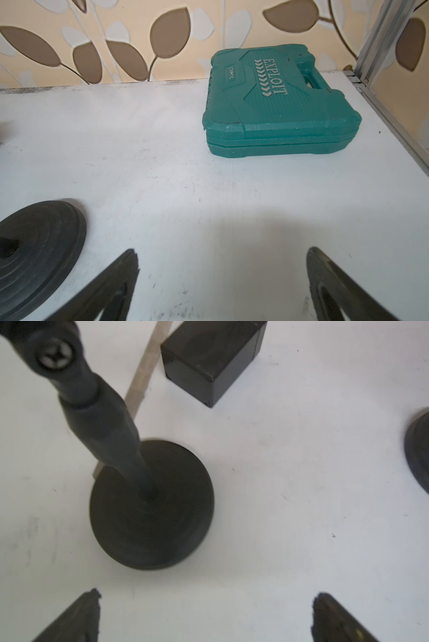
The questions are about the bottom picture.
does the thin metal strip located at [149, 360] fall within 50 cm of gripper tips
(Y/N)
Y
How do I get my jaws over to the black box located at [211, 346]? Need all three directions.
right: 0.5 cm; up: 7.6 cm; forward: 21.5 cm
